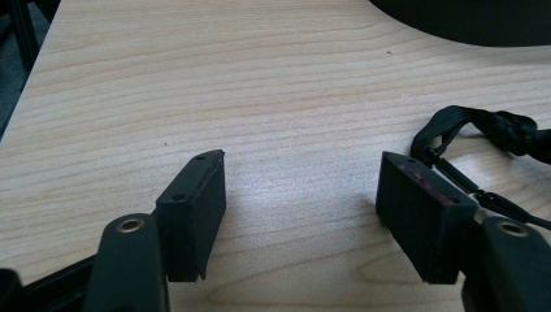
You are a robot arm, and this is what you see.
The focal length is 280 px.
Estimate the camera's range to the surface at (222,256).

9.8 cm

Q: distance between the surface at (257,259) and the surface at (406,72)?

11.7 cm

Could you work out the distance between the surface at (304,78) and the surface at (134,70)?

8.6 cm

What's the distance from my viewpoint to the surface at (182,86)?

13.7 cm

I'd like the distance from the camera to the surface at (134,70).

14.2 cm

